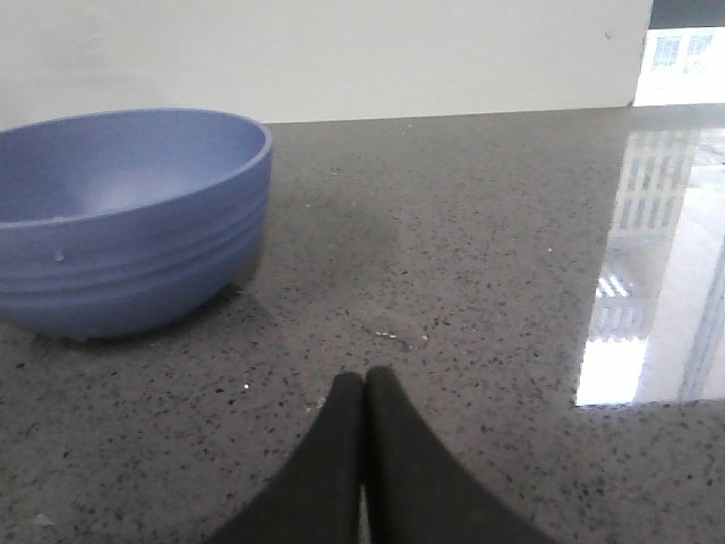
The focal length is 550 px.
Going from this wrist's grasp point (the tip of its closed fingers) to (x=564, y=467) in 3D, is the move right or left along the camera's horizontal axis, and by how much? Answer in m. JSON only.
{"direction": "right", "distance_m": 0.062}

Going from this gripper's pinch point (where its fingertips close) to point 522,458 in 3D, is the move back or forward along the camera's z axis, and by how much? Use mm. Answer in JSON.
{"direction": "forward", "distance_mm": 62}

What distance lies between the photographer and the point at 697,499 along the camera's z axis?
16.5 centimetres

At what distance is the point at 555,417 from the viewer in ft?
0.638

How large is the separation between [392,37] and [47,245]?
425mm

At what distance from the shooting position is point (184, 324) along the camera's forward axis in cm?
25.0

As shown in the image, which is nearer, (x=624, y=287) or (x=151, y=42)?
(x=624, y=287)

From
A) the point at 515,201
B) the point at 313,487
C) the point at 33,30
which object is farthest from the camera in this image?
the point at 33,30

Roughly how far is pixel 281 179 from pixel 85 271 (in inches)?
9.19

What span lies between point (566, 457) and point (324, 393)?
0.086 m

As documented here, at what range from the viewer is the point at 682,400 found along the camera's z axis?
20.0 cm

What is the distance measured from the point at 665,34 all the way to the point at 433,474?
0.622 m

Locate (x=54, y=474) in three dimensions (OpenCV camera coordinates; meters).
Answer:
(-0.100, 0.069, 0.180)

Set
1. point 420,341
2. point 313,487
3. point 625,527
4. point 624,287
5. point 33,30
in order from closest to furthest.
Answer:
point 313,487, point 625,527, point 420,341, point 624,287, point 33,30

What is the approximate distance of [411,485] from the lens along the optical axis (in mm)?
73

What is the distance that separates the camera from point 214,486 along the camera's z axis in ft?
0.569

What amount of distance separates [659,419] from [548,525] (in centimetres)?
6.3

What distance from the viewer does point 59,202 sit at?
290 mm

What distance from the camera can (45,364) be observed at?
0.229 metres

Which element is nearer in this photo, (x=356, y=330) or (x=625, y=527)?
(x=625, y=527)

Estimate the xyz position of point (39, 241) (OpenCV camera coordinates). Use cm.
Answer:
(-10.3, -0.6, 17.6)

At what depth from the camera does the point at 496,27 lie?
1.734 ft

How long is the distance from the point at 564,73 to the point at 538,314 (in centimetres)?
38.9

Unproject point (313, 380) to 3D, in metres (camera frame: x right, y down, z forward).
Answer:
(-0.021, 0.046, 0.215)

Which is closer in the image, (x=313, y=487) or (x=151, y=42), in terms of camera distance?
(x=313, y=487)

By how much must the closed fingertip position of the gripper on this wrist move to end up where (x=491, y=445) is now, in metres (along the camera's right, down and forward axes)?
(0.040, 0.030, 0.067)

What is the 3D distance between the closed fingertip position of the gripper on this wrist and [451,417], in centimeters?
8.7
